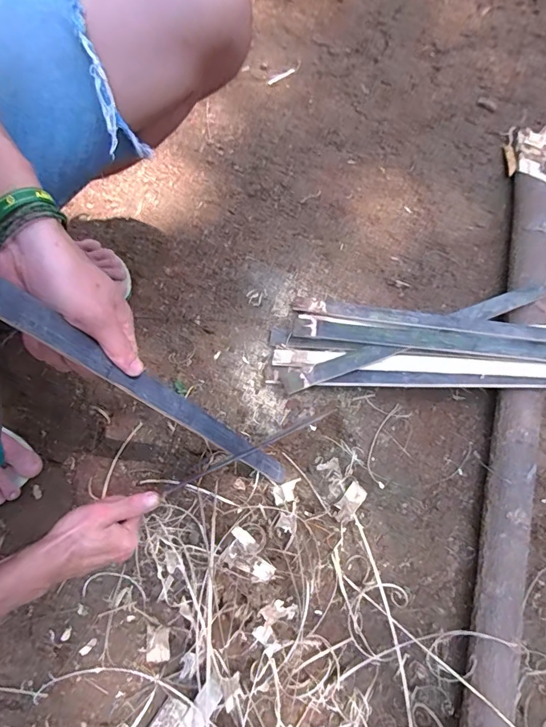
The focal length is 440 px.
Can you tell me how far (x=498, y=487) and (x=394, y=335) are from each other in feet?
0.81

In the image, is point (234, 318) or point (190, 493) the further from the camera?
point (234, 318)

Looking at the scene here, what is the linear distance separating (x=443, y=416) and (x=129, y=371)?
493 mm

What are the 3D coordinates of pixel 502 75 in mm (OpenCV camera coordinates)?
(461, -576, 956)

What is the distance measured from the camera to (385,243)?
767 millimetres

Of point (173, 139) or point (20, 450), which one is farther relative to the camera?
point (173, 139)

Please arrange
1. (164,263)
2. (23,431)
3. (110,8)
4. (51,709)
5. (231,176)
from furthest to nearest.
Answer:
(231,176) → (164,263) → (23,431) → (51,709) → (110,8)

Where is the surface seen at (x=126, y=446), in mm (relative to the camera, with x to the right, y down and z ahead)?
(-203, 117, 596)

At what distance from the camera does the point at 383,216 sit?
2.599ft

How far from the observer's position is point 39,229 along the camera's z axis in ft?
1.01

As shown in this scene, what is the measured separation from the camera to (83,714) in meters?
0.49

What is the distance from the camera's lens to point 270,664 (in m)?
0.52

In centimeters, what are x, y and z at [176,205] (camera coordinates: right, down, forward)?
(-16.4, -26.3, 76.2)

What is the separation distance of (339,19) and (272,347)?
77.6cm

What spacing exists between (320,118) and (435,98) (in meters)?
0.24

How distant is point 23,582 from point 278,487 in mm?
310

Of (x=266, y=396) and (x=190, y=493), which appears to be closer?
(x=190, y=493)

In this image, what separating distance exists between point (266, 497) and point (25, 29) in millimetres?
534

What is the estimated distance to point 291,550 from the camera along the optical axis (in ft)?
1.84

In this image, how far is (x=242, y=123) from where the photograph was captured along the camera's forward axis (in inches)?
33.58

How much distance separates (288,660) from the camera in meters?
0.52

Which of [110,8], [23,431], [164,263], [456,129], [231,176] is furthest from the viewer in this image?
[456,129]

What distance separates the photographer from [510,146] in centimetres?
86.6
